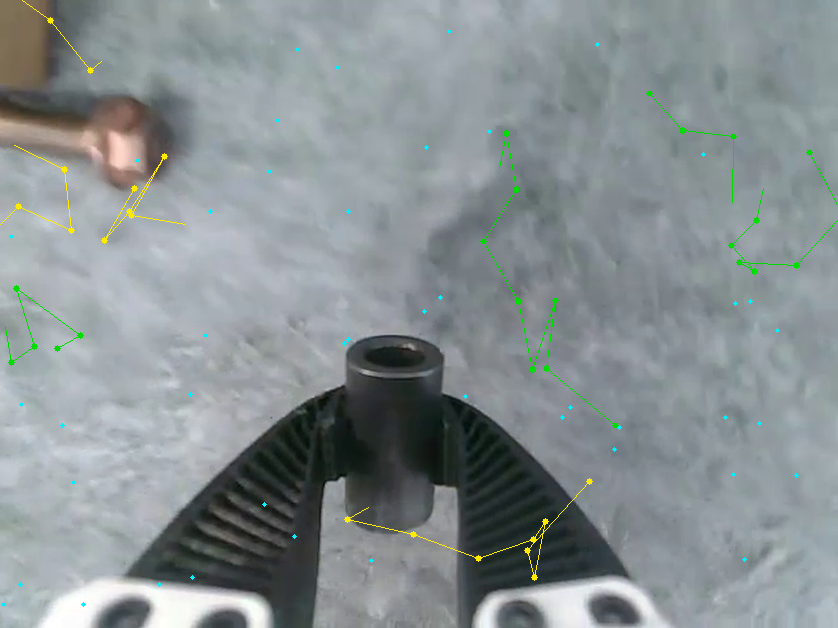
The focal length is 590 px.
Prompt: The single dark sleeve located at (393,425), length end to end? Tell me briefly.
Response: At its longest, the single dark sleeve located at (393,425) measures roughly 1.6 inches.

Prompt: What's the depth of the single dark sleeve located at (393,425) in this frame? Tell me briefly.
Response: The range from the camera to the single dark sleeve located at (393,425) is 4.4 inches.

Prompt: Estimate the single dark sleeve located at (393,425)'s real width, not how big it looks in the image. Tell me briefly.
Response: Edge to edge, the single dark sleeve located at (393,425) spans 0.7 inches.

